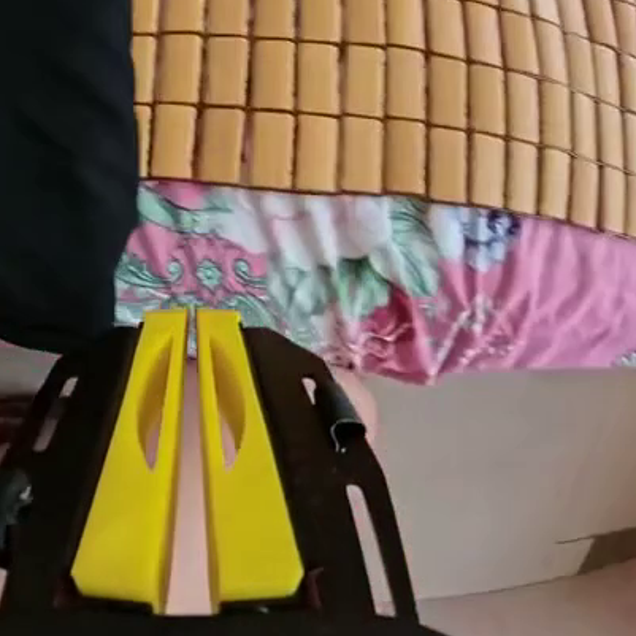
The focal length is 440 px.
### What's the camera's distance to the spot at pixel 427,324?
Around 9 inches

### please estimate depth for the spot at pixel 172,289
Around 8 inches

### the camera and the spot at pixel 197,180 less than 20 inches apart?
Yes

### What is the range offset of the spot at pixel 567,341 behind the spot at pixel 88,551?
Around 8 inches

### Is the camera closer to the spot at pixel 168,202 than to the spot at pixel 468,327?
Yes

### Please estimate how far the spot at pixel 427,324 lies from the spot at pixel 88,551.
Around 8 inches

### Determine the distance from the spot at pixel 168,202 to the spot at pixel 567,341.
Around 10 inches

